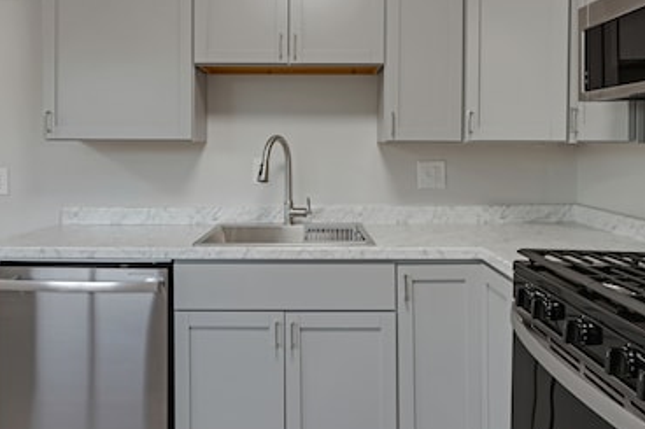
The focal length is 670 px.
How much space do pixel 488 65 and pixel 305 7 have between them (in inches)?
28.0

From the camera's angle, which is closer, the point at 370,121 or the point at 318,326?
the point at 318,326

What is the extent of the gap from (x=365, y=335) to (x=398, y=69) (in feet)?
3.28

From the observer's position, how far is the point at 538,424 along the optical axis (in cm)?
167

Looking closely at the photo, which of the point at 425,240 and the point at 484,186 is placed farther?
the point at 484,186

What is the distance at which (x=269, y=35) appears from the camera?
8.17 feet

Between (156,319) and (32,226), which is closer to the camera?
(156,319)

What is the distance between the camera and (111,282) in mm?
2186

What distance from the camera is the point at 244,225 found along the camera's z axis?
9.33 feet

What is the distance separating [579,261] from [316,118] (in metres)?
1.44

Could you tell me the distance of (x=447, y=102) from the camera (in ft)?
8.35

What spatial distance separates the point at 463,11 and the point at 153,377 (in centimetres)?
172

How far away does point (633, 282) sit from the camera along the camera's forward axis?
147 cm

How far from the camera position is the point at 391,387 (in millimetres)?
2288

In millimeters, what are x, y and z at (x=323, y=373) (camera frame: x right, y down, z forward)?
(0, 525, 2278)

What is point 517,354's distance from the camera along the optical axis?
1849 mm

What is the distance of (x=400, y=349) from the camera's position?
89.8 inches

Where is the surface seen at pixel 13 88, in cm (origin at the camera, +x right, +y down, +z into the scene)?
(-137, -56, 286)

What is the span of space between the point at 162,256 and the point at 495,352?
1106 millimetres

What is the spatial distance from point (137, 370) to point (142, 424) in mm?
182

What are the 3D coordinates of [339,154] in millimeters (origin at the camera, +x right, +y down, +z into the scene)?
(71, -263, 2904)
